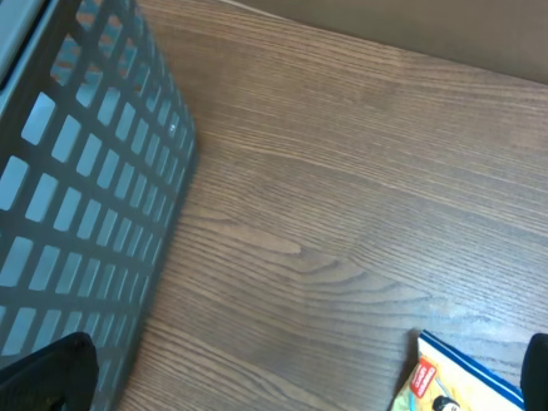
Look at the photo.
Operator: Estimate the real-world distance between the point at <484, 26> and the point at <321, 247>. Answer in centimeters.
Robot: I get 27.7 centimeters.
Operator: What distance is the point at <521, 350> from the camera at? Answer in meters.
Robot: About 0.082 meters.
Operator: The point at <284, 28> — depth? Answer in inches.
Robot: 19.7 inches from the camera.
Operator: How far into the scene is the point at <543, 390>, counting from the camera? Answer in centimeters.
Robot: Roughly 7.6 centimeters from the viewpoint.
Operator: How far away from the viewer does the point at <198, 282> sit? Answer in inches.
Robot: Roughly 16.5 inches from the viewpoint.
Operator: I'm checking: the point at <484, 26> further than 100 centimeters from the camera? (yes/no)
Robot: No
